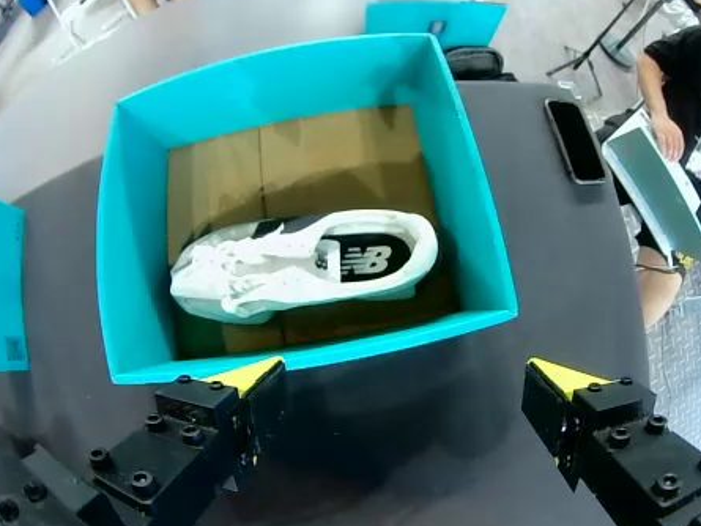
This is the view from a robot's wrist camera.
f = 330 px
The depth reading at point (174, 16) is 549mm.
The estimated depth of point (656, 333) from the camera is 1086mm.
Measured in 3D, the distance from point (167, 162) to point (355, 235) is 299mm.
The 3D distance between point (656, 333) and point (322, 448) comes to 1685mm.
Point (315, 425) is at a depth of 365mm.
